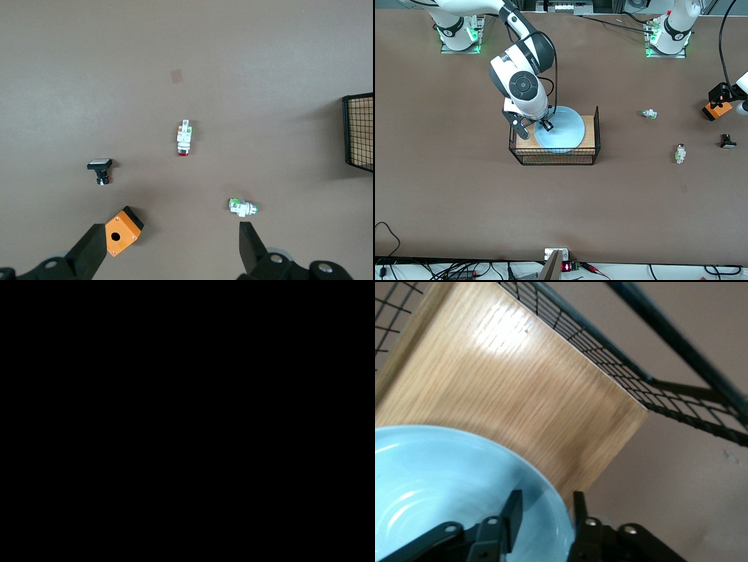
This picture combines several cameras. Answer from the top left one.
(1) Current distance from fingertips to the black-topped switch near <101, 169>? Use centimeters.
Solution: roughly 42.1 cm
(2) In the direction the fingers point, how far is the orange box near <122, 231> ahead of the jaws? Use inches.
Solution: Something like 13.3 in.
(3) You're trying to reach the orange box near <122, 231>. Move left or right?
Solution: Left for the orange box near <122, 231>.
